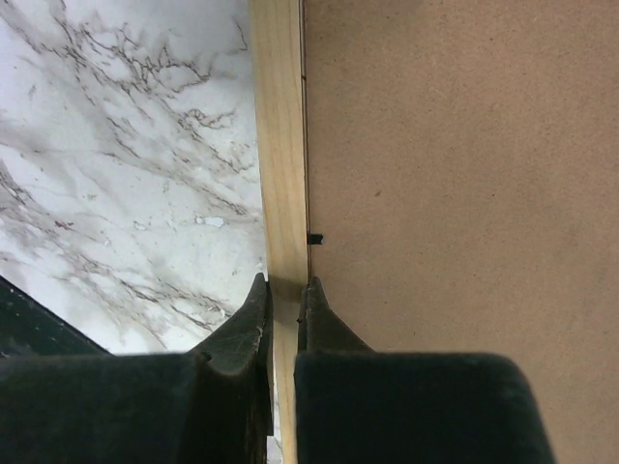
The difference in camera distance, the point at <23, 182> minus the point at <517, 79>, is 10.0 cm.
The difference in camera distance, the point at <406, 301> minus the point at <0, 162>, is -7.4 cm.
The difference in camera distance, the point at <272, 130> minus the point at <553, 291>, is -6.0 cm.
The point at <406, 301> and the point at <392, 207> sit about 4.6 cm from each other.
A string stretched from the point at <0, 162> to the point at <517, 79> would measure 31.3 cm.
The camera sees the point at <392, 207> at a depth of 16.6 cm.
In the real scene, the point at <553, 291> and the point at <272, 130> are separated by 15.9 cm, point to point.
